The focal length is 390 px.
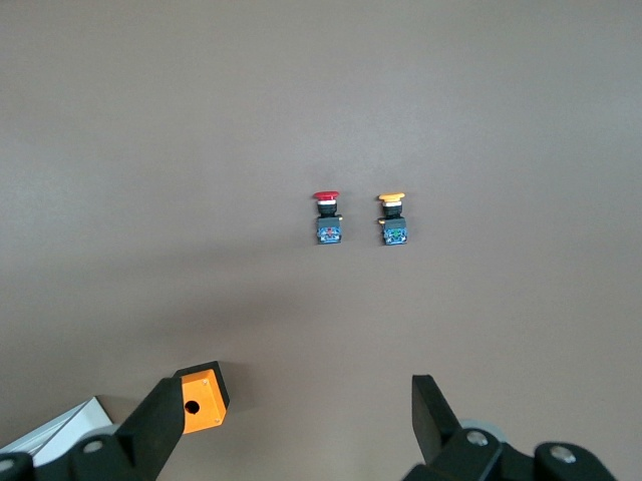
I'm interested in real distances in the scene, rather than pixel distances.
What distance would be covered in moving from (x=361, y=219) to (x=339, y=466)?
43.1cm

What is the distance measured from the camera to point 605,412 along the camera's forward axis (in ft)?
2.200

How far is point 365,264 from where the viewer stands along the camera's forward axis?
0.623 m

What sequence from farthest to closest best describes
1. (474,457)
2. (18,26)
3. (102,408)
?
(102,408) → (18,26) → (474,457)

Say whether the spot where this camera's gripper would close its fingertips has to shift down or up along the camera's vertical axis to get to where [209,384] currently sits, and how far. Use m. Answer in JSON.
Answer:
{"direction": "down", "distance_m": 0.154}

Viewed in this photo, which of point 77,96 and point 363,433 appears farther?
point 363,433

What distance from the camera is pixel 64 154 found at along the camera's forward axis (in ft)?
1.923

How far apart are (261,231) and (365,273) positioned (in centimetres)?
17.8

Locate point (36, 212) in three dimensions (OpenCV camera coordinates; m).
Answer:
(-0.445, -0.045, 0.597)

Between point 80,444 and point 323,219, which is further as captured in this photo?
point 323,219

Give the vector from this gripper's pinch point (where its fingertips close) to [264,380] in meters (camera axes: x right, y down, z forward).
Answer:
(-0.087, 0.171, 0.481)

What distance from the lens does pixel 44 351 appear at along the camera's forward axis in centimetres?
62.6

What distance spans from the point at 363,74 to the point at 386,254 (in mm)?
277

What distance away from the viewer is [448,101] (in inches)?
23.25

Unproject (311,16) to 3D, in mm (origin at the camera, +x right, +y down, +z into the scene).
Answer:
(-17, -333, 568)

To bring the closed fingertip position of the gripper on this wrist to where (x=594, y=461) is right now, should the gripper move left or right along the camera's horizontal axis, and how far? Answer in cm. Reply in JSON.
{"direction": "right", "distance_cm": 7.7}

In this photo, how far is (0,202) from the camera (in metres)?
0.593

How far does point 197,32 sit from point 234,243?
0.317 m

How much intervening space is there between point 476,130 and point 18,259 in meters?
0.745

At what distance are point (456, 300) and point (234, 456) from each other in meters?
0.462

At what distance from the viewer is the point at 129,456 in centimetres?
11.1

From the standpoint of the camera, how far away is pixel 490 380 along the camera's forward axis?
2.154 ft

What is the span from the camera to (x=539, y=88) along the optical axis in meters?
0.591

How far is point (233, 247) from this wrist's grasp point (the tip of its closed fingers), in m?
0.471

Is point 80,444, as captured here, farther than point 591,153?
No

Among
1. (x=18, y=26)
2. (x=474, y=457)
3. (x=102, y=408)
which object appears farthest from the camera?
(x=102, y=408)

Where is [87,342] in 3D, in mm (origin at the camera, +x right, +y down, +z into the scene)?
(-383, 163, 626)
